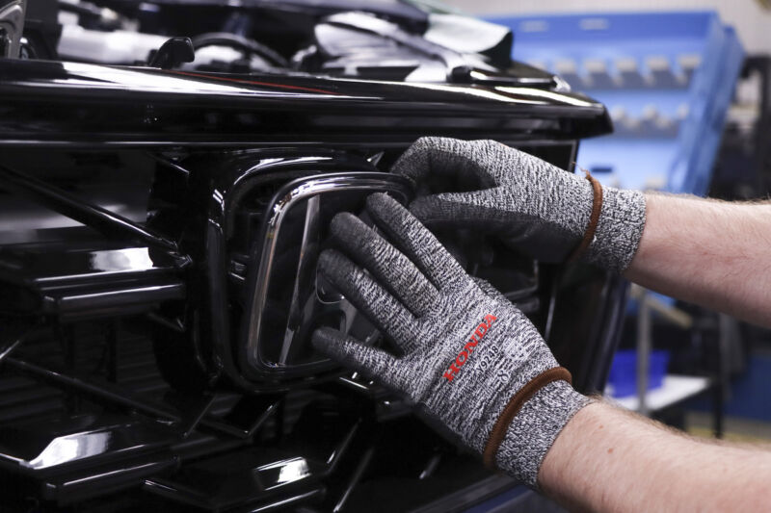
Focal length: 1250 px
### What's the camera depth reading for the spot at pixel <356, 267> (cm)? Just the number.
85.2

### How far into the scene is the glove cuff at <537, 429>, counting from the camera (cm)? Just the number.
87.5

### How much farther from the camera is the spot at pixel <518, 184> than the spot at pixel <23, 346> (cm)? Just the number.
14.8

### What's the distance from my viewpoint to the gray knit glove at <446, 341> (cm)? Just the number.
87.4

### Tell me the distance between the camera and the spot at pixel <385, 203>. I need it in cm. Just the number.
86.2

